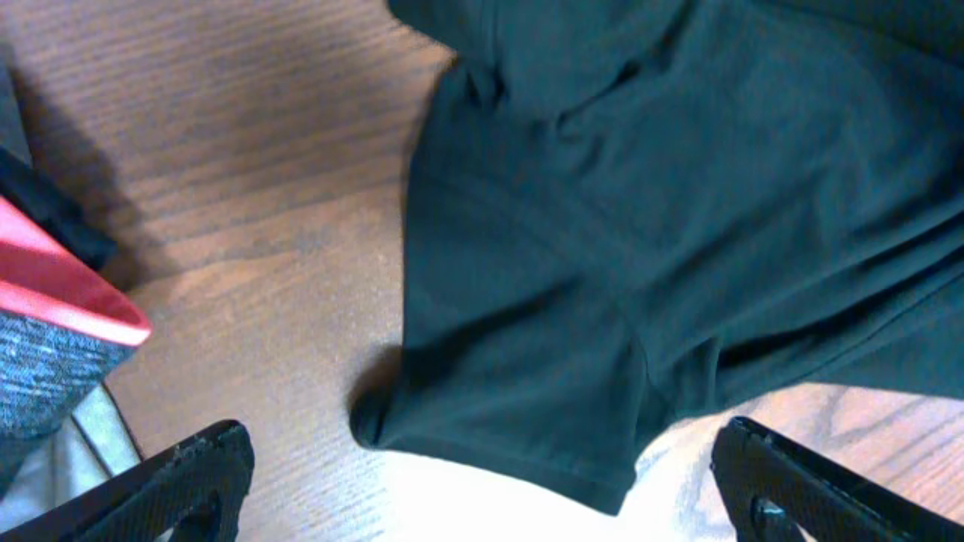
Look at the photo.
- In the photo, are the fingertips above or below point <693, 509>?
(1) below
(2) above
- 2
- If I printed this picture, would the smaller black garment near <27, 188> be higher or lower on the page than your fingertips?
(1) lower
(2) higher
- 2
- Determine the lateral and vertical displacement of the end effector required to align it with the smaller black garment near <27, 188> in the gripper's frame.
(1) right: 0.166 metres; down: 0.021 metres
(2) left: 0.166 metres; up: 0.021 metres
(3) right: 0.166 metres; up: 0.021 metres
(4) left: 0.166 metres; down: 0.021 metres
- 2
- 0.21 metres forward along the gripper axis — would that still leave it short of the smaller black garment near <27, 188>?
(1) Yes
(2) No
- 2
